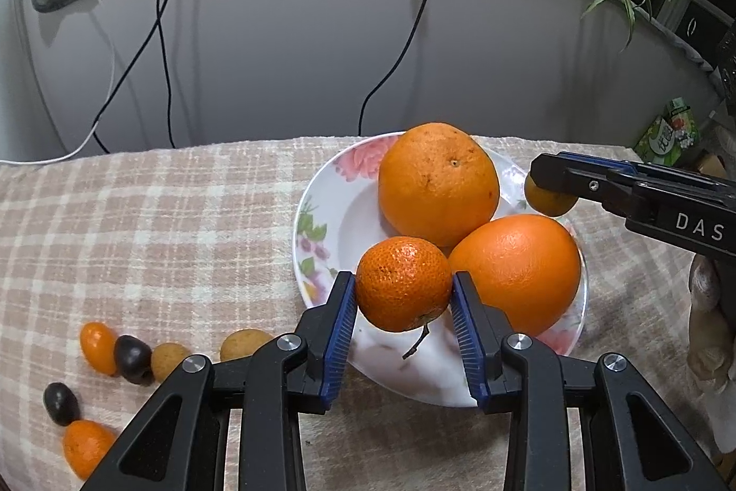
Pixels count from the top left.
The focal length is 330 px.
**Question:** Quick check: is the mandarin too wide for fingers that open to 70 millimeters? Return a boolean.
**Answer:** False

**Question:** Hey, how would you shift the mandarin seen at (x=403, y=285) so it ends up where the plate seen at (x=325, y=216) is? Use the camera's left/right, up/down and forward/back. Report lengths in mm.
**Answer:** Left by 42 millimeters / up by 18 millimeters / forward by 71 millimeters

